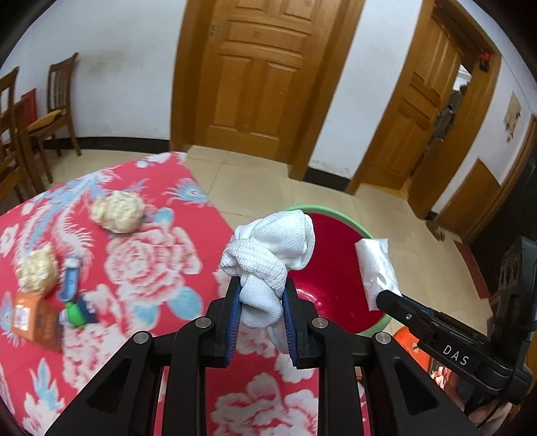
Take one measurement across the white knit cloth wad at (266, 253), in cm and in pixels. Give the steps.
Physical size ≈ 6.7 cm
Edges: (249, 327), (277, 212)
Size in pixels = √((277 - 249)² + (327 - 212)²) = 118 px
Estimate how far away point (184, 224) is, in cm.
25.6
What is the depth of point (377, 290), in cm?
17.3
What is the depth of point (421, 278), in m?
1.081
